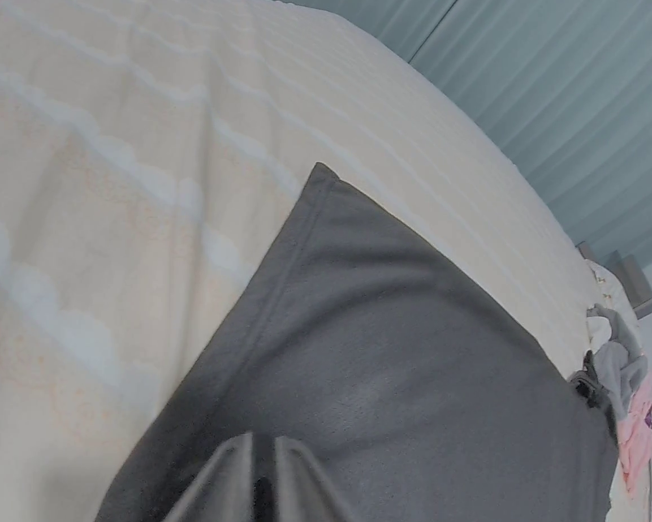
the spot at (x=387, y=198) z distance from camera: 24.8 centimetres
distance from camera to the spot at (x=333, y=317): 14.2 centimetres
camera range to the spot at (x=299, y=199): 17.7 centimetres
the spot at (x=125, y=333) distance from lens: 8.7 centimetres
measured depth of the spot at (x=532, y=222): 63.2 centimetres
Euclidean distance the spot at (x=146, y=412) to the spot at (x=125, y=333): 2.9 centimetres
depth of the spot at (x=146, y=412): 7.8 centimetres
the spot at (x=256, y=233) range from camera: 14.7 centimetres
